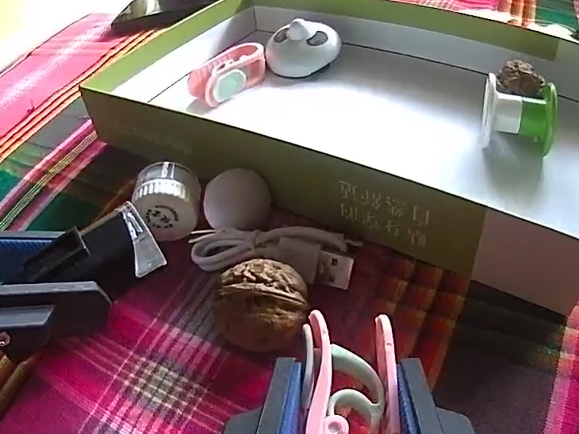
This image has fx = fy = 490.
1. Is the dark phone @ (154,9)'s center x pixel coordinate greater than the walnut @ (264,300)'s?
No.
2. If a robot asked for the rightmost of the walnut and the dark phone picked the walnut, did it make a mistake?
No.
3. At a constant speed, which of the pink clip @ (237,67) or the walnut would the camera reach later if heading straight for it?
The pink clip.
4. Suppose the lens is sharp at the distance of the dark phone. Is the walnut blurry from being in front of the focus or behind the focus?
In front of the focus.
